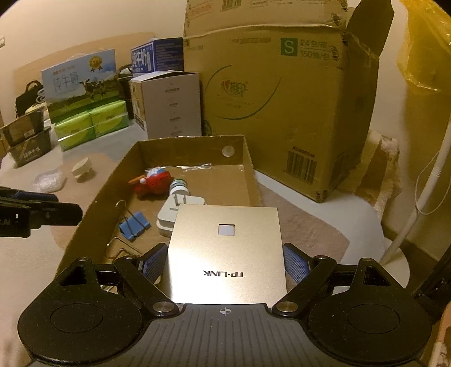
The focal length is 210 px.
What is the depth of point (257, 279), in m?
0.115
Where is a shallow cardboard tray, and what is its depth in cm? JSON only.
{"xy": [180, 147], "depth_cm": 39.2}
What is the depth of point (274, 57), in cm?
26.3
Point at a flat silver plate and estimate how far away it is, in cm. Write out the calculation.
Location: (225, 254)
Edge pixels: (167, 253), (283, 257)
Span in pixels = sqrt((283 - 167)^2 + (257 - 253)^2) = 116 px
Physical span: about 7.3 cm
Depth = focal length * physical span / span in pixels = 210 * 7.3 / 116 = 13.2 cm
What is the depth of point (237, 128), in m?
0.398
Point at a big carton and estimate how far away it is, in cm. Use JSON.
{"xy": [282, 113], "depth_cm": 30.4}
